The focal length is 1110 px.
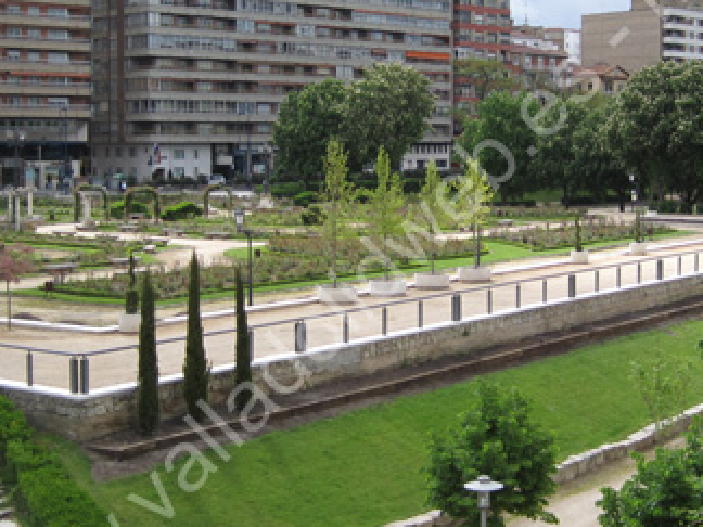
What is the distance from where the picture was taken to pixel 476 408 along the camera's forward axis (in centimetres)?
1769

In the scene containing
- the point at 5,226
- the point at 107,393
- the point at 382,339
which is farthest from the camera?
the point at 5,226

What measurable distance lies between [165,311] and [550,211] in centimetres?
3663

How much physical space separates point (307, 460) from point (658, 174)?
46.5 m

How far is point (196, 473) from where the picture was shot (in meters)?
19.8

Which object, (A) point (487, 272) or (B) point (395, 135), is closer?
(A) point (487, 272)

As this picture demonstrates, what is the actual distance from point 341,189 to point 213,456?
542 inches

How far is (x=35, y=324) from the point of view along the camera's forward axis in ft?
90.5

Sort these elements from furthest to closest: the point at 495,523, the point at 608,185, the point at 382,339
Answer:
the point at 608,185 > the point at 382,339 > the point at 495,523

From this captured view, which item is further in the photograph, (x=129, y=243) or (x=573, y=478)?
(x=129, y=243)

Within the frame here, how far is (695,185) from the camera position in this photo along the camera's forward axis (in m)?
64.4

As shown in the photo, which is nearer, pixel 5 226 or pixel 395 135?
pixel 5 226

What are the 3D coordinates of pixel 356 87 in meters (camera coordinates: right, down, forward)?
(0.40, -12.26, 77.27)

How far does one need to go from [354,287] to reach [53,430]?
44.3 ft

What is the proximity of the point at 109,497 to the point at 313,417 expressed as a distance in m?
5.42

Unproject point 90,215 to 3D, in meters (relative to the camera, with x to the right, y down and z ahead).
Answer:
(-12.63, -2.35, 55.29)

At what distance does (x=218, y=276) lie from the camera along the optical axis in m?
34.0

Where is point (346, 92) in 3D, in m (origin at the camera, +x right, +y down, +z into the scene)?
(-0.36, -12.29, 79.48)

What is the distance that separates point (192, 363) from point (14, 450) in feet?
12.3

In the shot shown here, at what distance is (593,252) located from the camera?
44.4 meters

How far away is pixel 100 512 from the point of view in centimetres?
1766

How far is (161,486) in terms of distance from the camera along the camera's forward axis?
19.2m

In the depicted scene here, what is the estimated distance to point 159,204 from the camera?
61.0 meters
